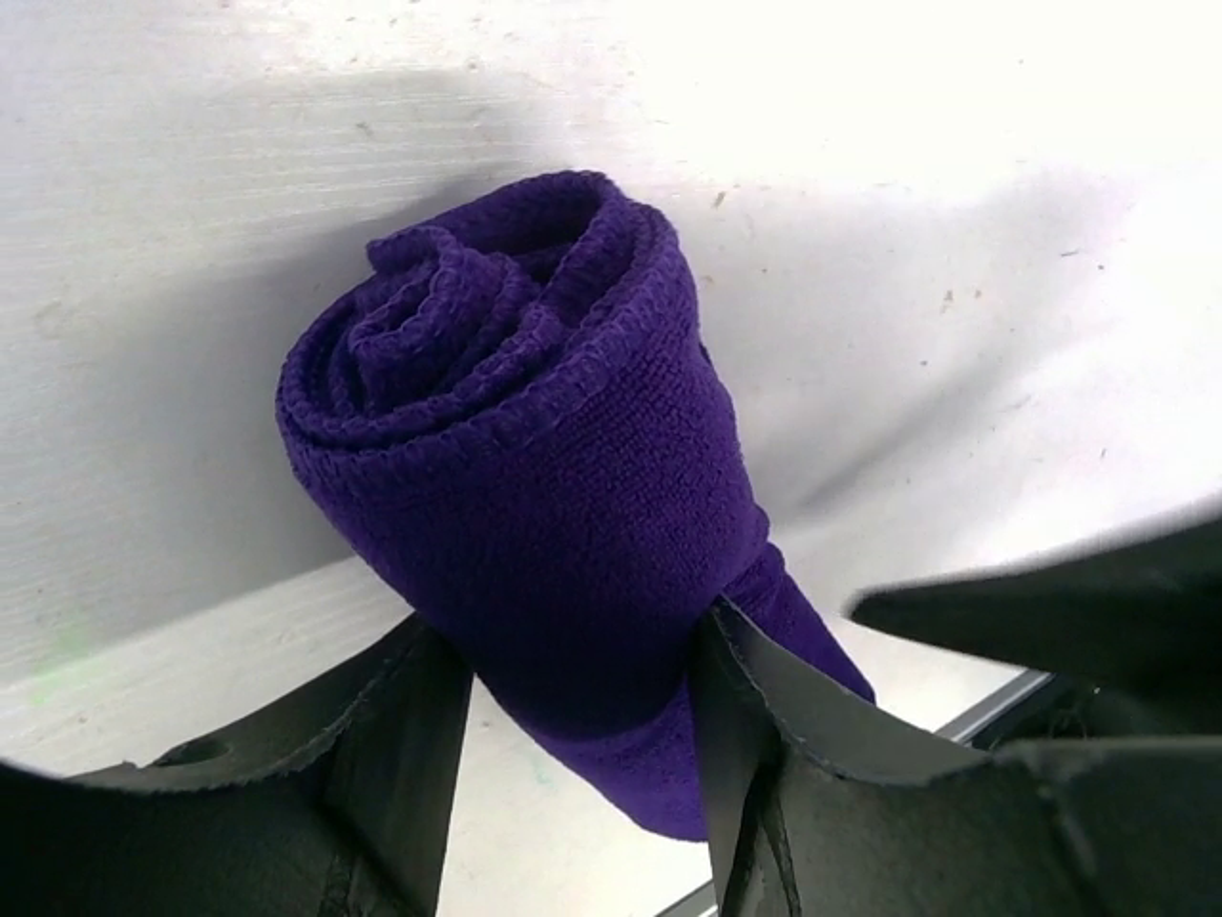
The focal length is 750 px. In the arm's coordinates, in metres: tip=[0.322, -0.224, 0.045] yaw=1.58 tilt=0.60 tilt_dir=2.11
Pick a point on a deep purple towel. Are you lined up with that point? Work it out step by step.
Deep purple towel: at (506, 415)
Where the gripper would land, going straight down: (582, 587)
Gap right in the image ≈ -0.022 m
Gap up in the image ≈ 0.056 m
Image right, in the arm's axes = (cos(yaw), sin(yaw)) = (cos(1.58), sin(1.58)) = (-0.009, 1.000)
Image up, in the arm's axes = (-sin(yaw), cos(yaw)) = (-1.000, -0.009)
Move = gap right · image right + gap up · image up = -0.022 · (-0.009, 1.000) + 0.056 · (-1.000, -0.009) = (-0.056, -0.023) m
Goal = tip + move = (0.322, -0.224) + (-0.056, -0.023) = (0.266, -0.247) m
Length of the move = √((-0.056)² + (-0.023)²) = 0.061 m
Lined up (within 0.02 m)? 0.061 ≥ 0.02, so no
